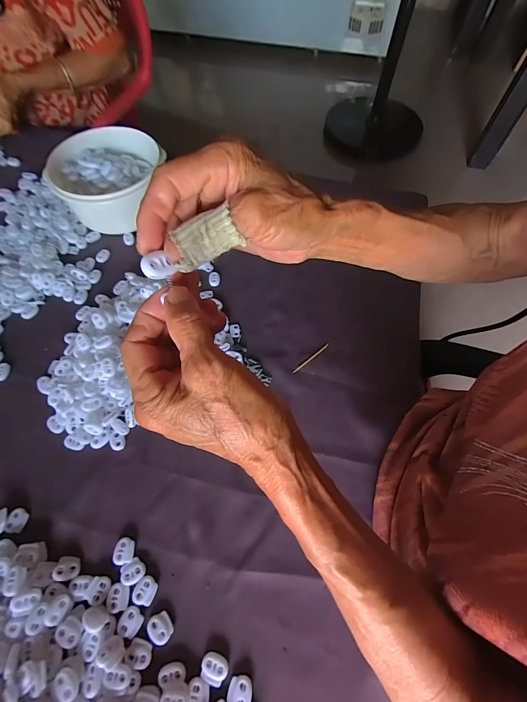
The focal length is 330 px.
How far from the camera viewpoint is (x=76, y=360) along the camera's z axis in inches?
15.08

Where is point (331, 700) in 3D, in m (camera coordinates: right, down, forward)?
(0.055, 0.285, 0.267)

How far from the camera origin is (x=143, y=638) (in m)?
0.282

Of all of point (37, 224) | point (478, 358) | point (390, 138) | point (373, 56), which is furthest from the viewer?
point (373, 56)

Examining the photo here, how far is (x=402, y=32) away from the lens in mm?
1298

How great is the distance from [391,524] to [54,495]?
0.335 meters

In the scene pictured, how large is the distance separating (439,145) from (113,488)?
6.540ft

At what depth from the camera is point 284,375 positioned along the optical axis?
1.304ft

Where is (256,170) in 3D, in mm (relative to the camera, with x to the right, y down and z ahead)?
(-4, -98, 177)

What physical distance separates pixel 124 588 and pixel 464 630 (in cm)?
27.1

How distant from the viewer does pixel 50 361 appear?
0.396 m

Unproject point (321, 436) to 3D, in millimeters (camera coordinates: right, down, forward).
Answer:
(65, 95, 364)

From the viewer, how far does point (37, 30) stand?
1.753ft

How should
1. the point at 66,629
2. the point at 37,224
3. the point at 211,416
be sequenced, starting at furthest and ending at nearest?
the point at 37,224
the point at 66,629
the point at 211,416

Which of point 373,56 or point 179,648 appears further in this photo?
point 373,56

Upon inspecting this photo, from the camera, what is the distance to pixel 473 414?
28.8cm

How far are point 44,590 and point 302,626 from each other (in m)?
0.232

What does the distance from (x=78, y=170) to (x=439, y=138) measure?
1.783 metres

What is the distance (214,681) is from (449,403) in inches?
13.21

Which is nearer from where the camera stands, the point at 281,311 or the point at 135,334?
the point at 135,334

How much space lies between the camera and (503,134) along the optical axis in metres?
1.222

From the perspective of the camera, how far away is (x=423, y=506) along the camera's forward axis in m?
0.288

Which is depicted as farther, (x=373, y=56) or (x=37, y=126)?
(x=373, y=56)
